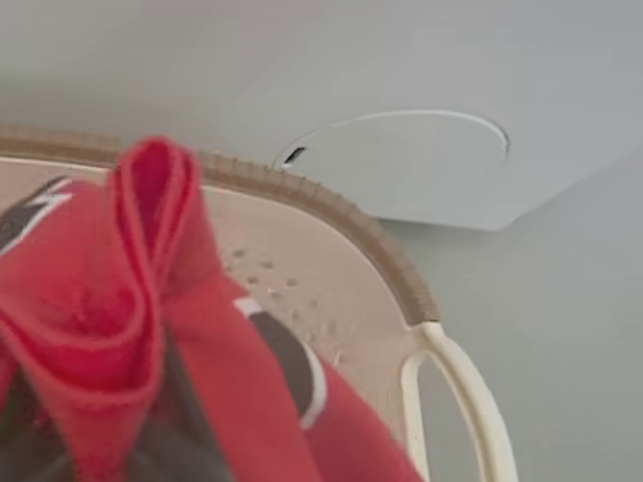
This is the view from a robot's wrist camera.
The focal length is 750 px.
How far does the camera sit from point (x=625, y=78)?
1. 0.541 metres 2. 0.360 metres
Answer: 2.
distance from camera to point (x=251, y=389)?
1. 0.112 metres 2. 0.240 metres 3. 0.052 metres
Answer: 1.
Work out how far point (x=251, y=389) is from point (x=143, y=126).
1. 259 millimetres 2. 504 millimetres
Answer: 1.
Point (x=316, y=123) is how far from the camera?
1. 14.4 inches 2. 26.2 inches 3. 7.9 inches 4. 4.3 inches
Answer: 1.
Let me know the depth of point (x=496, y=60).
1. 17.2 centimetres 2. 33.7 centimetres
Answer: 2.
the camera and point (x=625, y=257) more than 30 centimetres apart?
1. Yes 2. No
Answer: 1.
